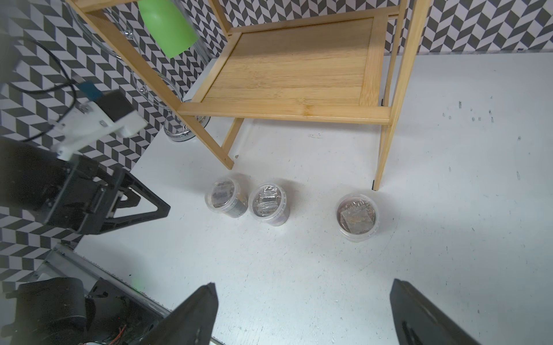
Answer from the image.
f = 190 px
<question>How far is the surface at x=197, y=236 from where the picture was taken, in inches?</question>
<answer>about 15.9 in</answer>
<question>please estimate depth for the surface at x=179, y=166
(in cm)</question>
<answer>about 50.7 cm</answer>
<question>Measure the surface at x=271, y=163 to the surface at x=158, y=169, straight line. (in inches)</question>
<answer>about 12.7 in</answer>
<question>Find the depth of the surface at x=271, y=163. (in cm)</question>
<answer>about 44.7 cm</answer>
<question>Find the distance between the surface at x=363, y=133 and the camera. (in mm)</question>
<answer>about 430 mm</answer>
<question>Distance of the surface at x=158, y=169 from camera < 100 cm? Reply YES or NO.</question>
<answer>YES</answer>
